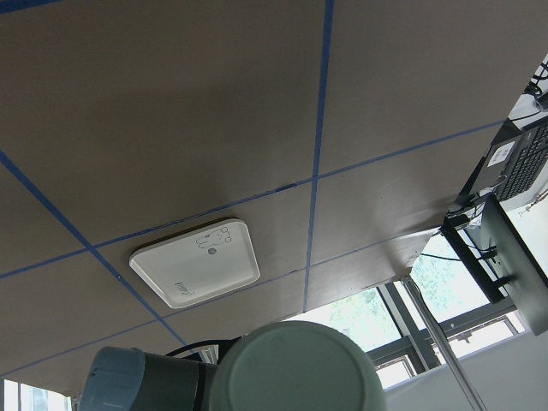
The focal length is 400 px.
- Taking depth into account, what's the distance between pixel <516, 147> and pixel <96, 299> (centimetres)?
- 112.2 cm
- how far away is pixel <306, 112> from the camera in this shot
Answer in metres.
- 0.563 m
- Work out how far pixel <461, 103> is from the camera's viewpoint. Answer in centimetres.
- 67.1 cm
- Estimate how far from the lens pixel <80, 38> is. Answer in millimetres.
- 376 mm
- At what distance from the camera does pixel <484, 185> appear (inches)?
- 43.6 in
